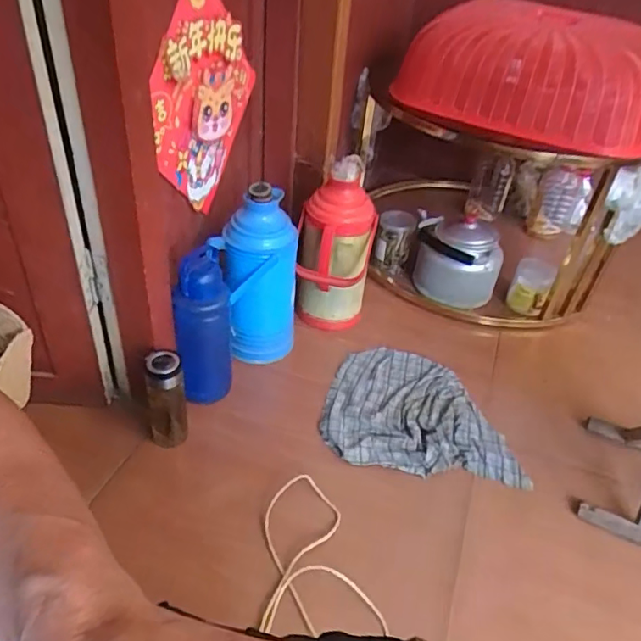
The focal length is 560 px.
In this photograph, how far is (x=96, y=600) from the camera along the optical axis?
0.653 ft

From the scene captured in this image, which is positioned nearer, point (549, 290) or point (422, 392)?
point (422, 392)

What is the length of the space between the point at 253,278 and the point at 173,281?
0.178 m

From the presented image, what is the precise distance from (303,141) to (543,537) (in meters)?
0.887

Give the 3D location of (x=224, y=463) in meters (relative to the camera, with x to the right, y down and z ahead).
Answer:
(-0.174, 0.259, 1.005)

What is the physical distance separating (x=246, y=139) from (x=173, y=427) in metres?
0.660

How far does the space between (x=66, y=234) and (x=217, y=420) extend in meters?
0.446

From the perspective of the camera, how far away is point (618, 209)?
47.17 inches

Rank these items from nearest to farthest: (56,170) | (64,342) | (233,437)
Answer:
(56,170) → (64,342) → (233,437)

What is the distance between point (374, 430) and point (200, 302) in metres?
0.410

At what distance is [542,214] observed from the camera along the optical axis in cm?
172.4

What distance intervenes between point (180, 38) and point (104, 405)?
65.7 centimetres

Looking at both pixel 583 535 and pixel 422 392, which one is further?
pixel 422 392

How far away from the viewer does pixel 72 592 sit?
20.0 centimetres

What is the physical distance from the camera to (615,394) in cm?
134.5

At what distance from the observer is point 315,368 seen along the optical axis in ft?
3.909

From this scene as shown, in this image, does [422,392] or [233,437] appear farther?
[422,392]

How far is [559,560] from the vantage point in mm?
897

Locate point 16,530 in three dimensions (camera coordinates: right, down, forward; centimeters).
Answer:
(-12.8, 8.9, 23.4)

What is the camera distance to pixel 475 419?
3.637 ft

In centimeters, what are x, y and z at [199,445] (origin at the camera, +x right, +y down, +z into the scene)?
(-22.4, 23.2, 103.1)

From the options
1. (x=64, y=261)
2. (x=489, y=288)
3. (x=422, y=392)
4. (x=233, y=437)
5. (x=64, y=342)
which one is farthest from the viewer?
(x=489, y=288)

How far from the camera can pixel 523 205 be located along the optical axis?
1.854m
